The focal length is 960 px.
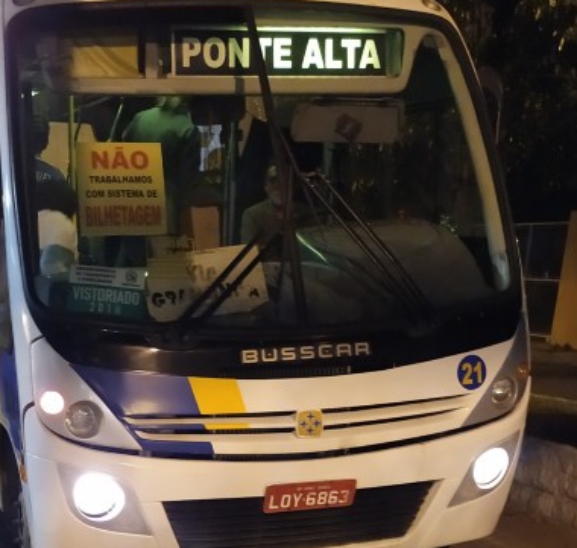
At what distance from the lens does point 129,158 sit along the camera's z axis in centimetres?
456

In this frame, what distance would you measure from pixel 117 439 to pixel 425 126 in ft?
7.73

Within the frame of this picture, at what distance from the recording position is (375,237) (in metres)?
4.67

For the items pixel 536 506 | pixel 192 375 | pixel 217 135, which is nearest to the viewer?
pixel 192 375

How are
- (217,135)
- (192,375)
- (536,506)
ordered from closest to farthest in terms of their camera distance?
(192,375), (217,135), (536,506)

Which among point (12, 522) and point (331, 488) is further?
point (12, 522)

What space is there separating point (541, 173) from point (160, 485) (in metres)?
6.10

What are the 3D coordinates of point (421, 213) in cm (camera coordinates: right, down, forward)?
(68, -31, 503)

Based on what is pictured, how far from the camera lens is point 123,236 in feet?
14.5

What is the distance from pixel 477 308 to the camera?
4.69m

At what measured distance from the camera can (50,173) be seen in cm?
444

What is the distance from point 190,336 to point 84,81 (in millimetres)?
1385

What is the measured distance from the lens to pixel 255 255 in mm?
4409

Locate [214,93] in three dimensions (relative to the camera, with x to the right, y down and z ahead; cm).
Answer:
(-36, -88, 473)

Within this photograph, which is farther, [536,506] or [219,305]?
[536,506]

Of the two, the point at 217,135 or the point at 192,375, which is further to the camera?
the point at 217,135

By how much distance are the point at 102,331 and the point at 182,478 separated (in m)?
0.73

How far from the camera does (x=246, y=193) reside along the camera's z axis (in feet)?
15.5

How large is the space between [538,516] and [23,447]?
3899mm

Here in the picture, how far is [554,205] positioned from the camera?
57.6 ft

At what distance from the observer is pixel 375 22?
200 inches

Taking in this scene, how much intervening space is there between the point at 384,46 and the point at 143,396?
230 cm

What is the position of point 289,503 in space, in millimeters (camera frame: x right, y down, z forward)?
(4, 1026, 4248)
